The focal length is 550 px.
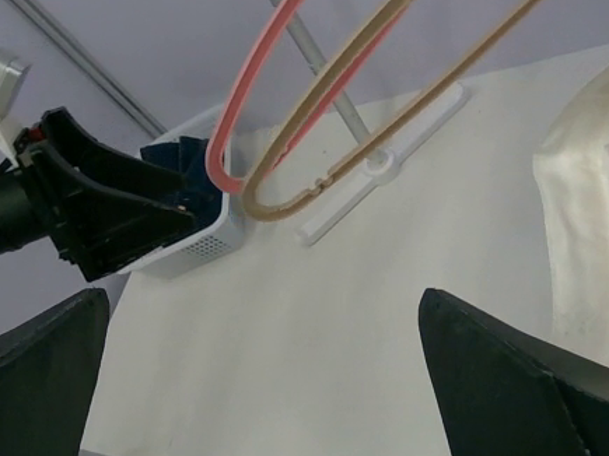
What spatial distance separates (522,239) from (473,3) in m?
0.360

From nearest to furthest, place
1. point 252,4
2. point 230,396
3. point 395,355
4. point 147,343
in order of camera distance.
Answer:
point 395,355, point 230,396, point 252,4, point 147,343

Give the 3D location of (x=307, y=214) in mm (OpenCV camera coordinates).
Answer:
(4, -23, 957)

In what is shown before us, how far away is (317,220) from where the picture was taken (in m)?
0.909

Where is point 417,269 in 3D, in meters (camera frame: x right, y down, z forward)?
(0.158, 0.058, 0.780)

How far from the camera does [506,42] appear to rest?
866mm

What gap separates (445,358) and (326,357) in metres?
0.661

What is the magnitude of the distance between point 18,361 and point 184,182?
0.399 meters

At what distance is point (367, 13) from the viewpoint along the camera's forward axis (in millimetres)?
874

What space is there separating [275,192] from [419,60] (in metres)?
0.344

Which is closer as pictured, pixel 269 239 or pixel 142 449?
pixel 142 449

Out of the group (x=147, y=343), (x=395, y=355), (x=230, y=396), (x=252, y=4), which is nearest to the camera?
(x=395, y=355)

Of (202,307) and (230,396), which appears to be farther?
(202,307)

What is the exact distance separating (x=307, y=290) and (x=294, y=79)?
414mm

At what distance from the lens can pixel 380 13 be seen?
41.0 cm

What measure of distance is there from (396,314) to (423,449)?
0.600 feet

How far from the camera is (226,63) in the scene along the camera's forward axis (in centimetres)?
103.7

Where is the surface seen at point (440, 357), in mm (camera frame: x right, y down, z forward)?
(33, 32, 136)

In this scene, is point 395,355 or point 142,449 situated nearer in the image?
point 395,355

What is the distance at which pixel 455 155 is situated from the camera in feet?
2.828

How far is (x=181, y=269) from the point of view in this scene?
1.033 meters

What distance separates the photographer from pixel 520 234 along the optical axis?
2.400 feet

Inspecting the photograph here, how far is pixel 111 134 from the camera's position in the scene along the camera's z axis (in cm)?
115.7
